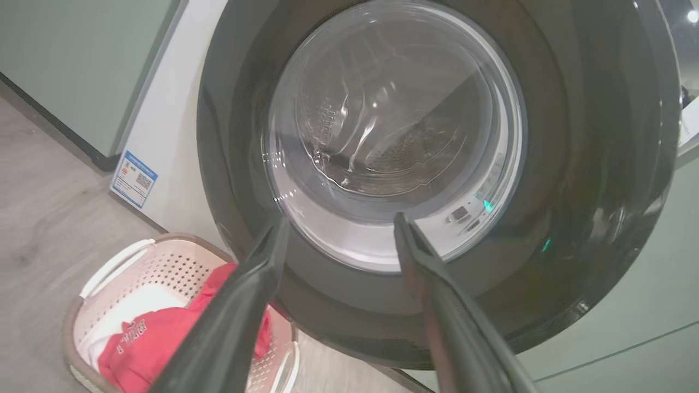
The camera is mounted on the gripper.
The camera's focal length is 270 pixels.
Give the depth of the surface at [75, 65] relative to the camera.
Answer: around 39.8 cm
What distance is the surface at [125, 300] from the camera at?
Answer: around 44.5 cm
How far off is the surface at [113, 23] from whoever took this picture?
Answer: around 36.1 cm
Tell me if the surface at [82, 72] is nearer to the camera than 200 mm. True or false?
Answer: false
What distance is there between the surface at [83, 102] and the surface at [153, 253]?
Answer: around 28.3 cm
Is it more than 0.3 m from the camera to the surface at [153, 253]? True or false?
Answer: true
